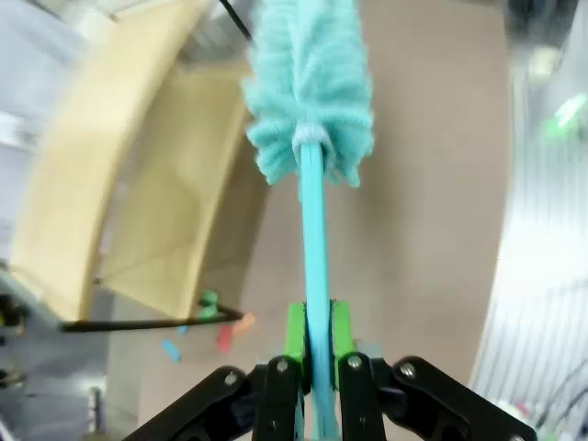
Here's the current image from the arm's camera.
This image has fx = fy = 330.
Operator: What is the distance between the camera and the point at (333, 209)? No need to be exact.
Robot: In this image, the depth of the point at (333, 209) is roughly 0.55 meters.
Operator: Which of the two, the shelf at (81, 175) or the point at (240, 277), is further from the camera?
Robot: Comparing the point at (240, 277) and the shelf at (81, 175), the more distant object is the point at (240, 277).
Operator: Please estimate how far the shelf at (81, 175) lies from the point at (240, 277). No need to be exact.
Robot: The direct distance between the shelf at (81, 175) and the point at (240, 277) works out to 0.35 meters.
Operator: Depth of the point at (287, 358) from the viewer? No need to be exact.
Robot: From the lens, the point at (287, 358) is about 0.11 meters away.
Operator: Guess how far the point at (503, 24) is from the lens. No need to be exact.
Robot: The point at (503, 24) appears at a camera distance of 0.52 meters.
Operator: Distance from camera to the point at (79, 47): does it exceed 0.4 meters? Answer yes or no.
Robot: yes
